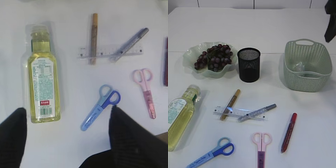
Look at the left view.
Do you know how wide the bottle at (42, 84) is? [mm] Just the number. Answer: 58
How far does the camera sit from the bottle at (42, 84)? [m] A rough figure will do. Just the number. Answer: 0.36
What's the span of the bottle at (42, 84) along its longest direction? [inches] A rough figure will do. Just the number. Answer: 8
